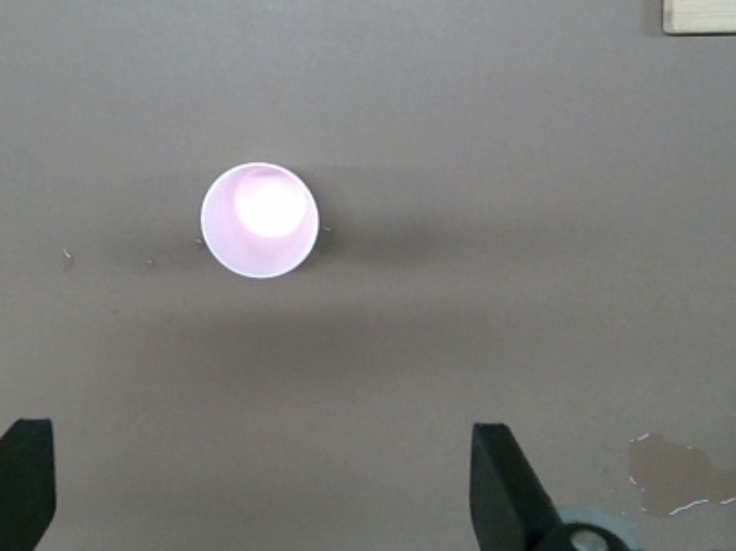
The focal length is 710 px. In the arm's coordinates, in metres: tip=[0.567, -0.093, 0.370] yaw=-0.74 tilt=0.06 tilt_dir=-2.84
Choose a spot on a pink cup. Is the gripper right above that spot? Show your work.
Pink cup: at (258, 214)
Spot straight below the gripper: (313, 183)
Error right in the picture ≈ -0.041 m
Error up in the picture ≈ -0.021 m
Picture right, in the arm's axes = (cos(yaw), sin(yaw)) = (cos(-0.74), sin(-0.74)) = (0.738, -0.674)
Picture up, in the arm's axes = (-sin(yaw), cos(yaw)) = (0.674, 0.738)
Move = error right × picture right + error up × picture up = -0.041 × (0.738, -0.674) + (-0.021) × (0.674, 0.738) = (-0.044, 0.012) m
New position = tip + move = (0.567, -0.093) + (-0.044, 0.012) = (0.523, -0.081) m
Distance to move = √((-0.044)² + 0.012²) = 0.046 m
Lined up (within 0.02 m)? 0.046 ≥ 0.02, so no
